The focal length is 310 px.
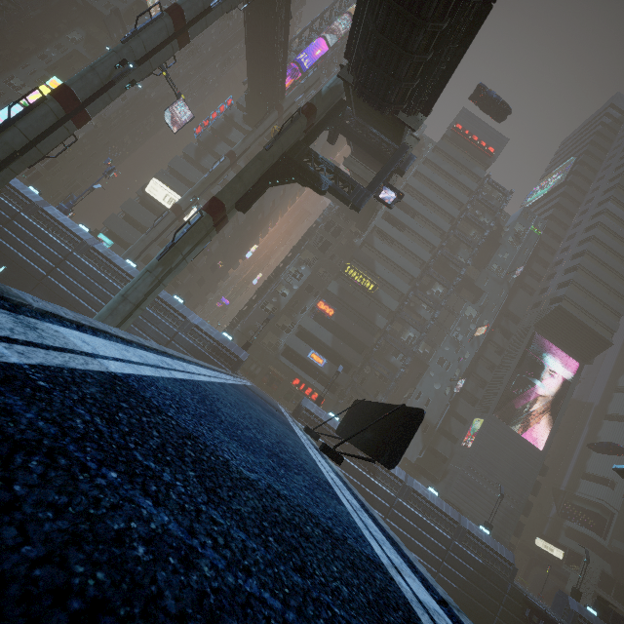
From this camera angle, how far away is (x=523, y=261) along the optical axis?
1960 inches

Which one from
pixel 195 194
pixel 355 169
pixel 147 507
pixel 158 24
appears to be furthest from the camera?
pixel 195 194

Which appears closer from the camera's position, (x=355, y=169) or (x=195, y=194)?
(x=355, y=169)

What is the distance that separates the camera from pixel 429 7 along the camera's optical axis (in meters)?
12.4

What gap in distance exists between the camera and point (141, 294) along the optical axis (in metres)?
16.2

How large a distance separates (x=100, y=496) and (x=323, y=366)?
37823 mm

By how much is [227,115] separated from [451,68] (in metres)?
41.3

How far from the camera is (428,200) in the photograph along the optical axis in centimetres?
4659

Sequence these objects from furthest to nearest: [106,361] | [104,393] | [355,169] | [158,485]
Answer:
[355,169] → [106,361] → [104,393] → [158,485]

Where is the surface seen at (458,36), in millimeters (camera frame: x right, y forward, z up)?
(6511, 13844, 12221)

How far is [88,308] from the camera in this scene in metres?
27.0

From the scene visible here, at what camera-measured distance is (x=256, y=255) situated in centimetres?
7794

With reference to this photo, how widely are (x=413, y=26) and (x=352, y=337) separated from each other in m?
31.0

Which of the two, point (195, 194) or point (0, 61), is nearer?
point (195, 194)

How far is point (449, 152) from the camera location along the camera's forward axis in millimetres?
48938

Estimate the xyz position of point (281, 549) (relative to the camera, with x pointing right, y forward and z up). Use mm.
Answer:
(-158, 1602, -1219)

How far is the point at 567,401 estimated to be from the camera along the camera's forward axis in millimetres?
43562

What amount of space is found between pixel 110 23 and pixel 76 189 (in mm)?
24677

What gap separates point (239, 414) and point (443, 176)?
53092 millimetres

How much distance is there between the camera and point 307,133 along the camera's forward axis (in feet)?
68.5

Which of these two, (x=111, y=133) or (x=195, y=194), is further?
(x=111, y=133)

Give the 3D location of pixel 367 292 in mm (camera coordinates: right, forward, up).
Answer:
(7371, 41750, 2544)

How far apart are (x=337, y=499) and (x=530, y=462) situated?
1949 inches
